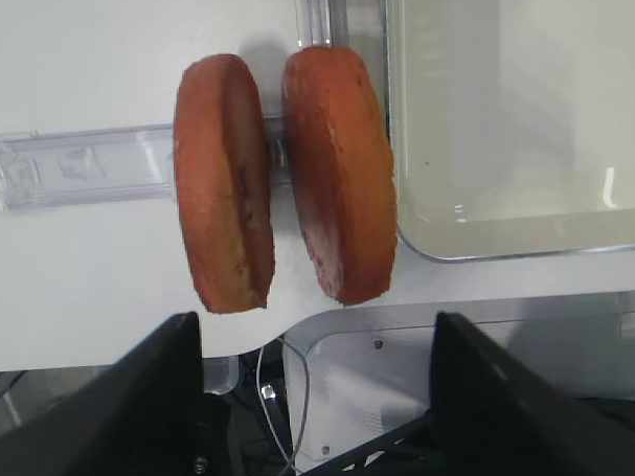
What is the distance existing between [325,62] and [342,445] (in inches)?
21.22

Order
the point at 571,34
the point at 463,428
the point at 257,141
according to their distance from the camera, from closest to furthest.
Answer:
the point at 463,428, the point at 257,141, the point at 571,34

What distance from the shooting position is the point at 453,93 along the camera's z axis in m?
0.234

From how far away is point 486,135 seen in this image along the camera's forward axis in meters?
0.242

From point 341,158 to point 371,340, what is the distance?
0.424 m

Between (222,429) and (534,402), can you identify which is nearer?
(534,402)

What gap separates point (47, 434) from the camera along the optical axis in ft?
0.233

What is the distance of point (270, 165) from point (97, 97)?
0.276 ft

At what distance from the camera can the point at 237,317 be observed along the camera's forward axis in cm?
27.7

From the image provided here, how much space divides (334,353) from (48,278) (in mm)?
345

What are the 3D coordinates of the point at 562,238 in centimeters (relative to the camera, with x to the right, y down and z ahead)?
(11.6, 0.0, 24.5)

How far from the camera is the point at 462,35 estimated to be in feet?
0.738

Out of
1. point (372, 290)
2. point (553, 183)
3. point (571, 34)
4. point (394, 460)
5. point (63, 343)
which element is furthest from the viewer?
point (394, 460)

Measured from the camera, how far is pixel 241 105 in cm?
17.4

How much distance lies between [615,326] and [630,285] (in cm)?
31.4

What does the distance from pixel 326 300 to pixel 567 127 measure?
0.476 feet

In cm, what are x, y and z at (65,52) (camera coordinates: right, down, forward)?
(-11.2, -8.2, 22.5)

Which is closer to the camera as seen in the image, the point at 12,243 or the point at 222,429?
the point at 12,243

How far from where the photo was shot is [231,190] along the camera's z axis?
5.88 inches

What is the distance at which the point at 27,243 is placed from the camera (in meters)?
0.259

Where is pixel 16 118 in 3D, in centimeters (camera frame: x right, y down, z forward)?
(-13.9, -5.5, 23.5)

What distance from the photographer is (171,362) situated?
0.098m

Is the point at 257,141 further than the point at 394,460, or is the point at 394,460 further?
the point at 394,460
